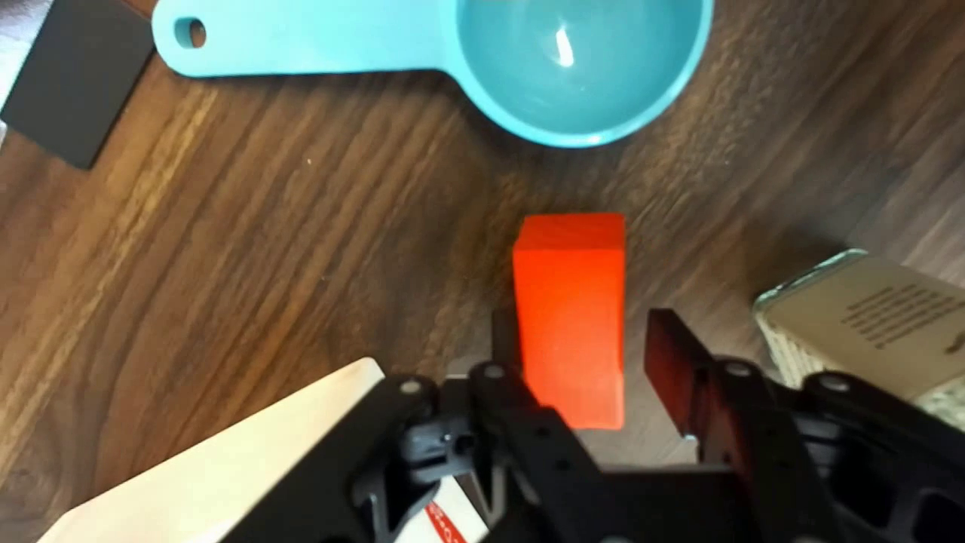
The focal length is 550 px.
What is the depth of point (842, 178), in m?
0.178
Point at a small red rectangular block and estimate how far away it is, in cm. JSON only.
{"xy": [570, 324], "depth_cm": 15.1}
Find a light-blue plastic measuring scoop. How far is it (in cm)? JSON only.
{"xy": [581, 67], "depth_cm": 14.2}
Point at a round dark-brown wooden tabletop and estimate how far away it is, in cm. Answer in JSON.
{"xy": [249, 250], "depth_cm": 17.4}
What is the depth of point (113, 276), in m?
0.174
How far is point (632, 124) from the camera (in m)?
0.133
